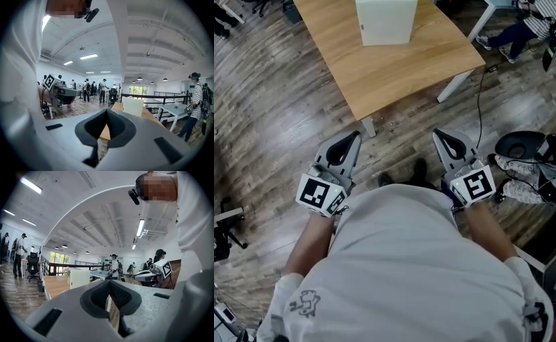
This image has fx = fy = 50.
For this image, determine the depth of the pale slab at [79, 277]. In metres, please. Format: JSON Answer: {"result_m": 0.54}
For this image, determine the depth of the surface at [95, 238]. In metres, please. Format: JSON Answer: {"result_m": 5.45}
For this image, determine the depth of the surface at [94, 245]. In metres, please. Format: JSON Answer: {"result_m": 7.10}
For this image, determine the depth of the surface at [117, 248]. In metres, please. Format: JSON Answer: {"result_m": 6.52}
